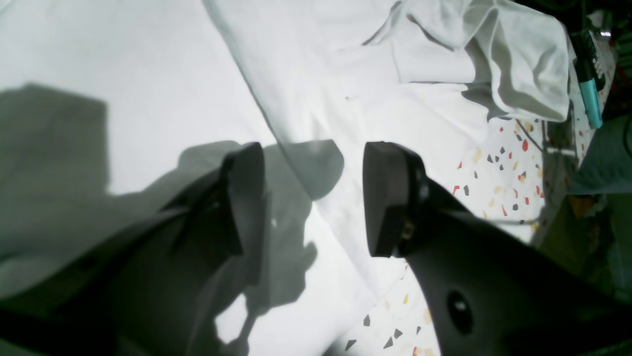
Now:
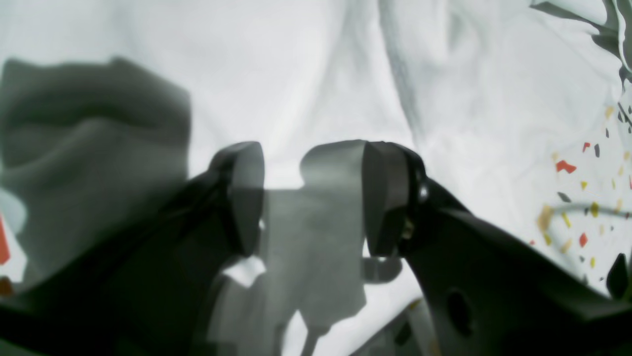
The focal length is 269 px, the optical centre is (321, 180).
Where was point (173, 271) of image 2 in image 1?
on the gripper
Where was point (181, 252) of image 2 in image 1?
on the gripper
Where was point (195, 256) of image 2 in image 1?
on the gripper
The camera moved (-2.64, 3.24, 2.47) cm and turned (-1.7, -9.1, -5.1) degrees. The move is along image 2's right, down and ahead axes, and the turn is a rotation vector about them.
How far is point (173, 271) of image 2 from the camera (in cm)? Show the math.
Match in image 1: it moves with the camera, so can't triangulate
Depth: about 6.7 cm
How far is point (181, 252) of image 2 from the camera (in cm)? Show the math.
Match in image 1: it moves with the camera, so can't triangulate
Depth: about 6.9 cm
